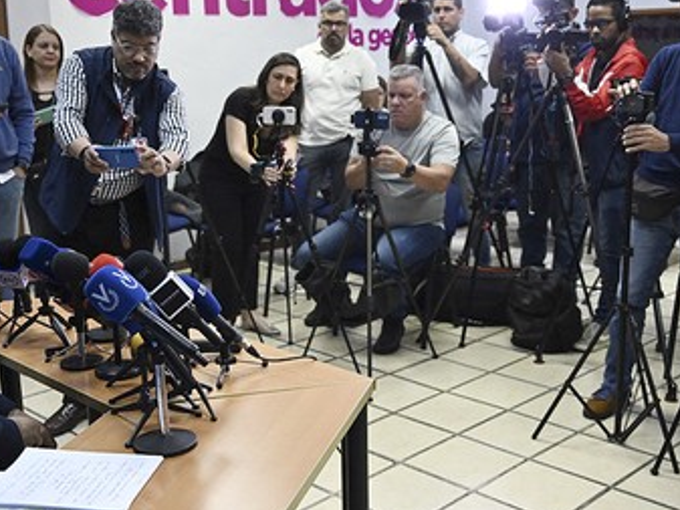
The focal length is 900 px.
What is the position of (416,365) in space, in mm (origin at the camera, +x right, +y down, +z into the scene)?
(358, 518, 4200)

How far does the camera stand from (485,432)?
3427mm

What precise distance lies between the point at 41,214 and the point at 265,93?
1.15 meters

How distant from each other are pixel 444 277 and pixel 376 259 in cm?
45

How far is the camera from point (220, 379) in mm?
2136

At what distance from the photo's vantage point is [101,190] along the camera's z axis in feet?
10.8

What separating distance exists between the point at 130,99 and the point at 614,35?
2.47 metres

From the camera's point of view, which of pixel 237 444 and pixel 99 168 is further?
pixel 99 168

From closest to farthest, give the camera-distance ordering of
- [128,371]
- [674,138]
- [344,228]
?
[128,371] < [674,138] < [344,228]

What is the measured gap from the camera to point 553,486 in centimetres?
299

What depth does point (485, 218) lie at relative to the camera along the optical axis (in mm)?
4663

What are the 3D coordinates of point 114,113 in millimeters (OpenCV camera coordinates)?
(-833, -521, 3314)

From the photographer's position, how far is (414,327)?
15.6 feet

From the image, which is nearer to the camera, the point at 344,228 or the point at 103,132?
the point at 103,132

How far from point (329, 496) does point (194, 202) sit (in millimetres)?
2809

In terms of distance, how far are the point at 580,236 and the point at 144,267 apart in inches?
116

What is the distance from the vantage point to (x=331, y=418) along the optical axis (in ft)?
6.27

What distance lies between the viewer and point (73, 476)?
64.1 inches

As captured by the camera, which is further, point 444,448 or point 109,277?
point 444,448

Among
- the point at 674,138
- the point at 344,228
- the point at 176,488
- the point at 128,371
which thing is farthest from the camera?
the point at 344,228

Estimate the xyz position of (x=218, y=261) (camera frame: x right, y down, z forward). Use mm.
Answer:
(-585, 29, 4347)

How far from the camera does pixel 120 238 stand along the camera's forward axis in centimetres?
343

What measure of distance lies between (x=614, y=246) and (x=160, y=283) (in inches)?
107
